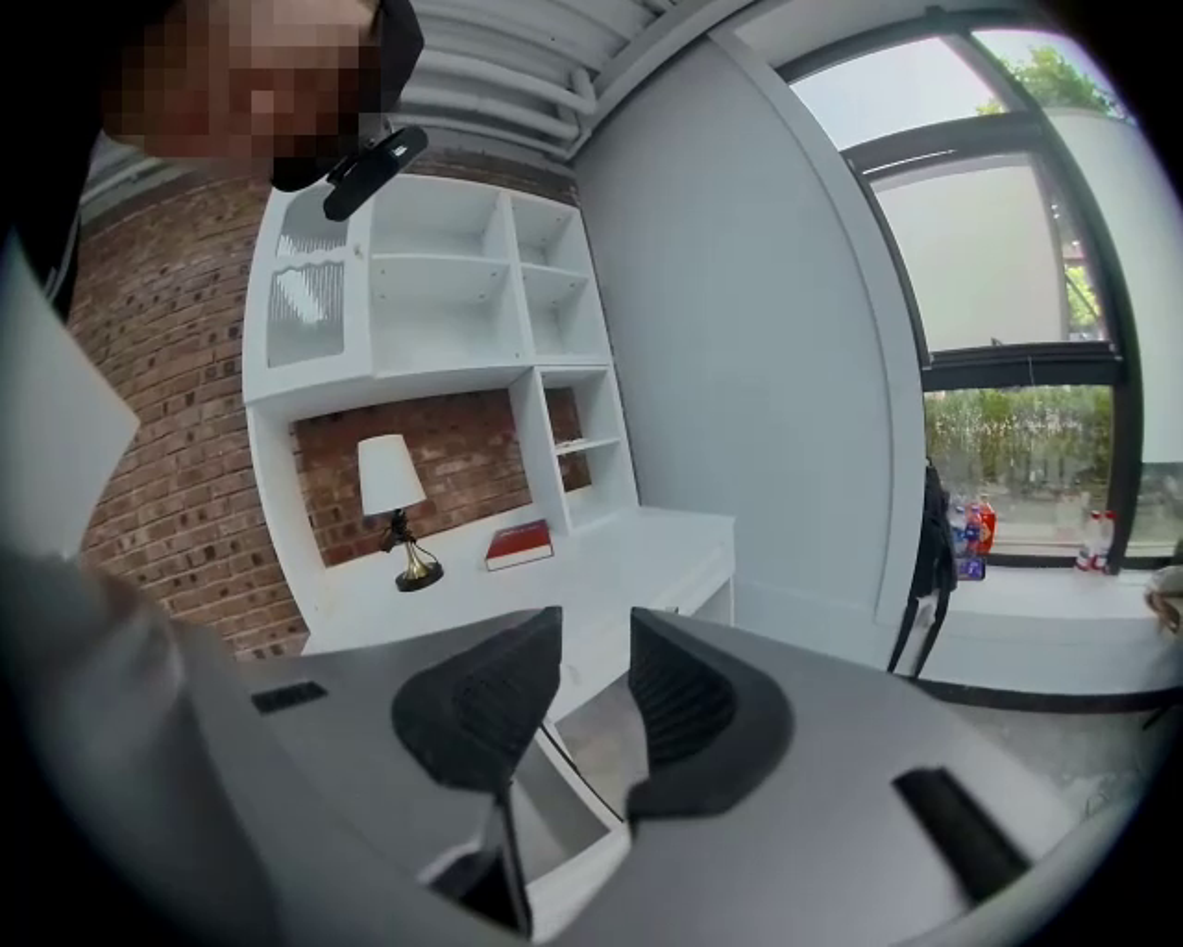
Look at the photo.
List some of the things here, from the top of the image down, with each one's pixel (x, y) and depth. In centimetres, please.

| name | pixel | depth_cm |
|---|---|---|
| table lamp | [390, 483] | 57.0 |
| red book | [527, 542] | 73.1 |

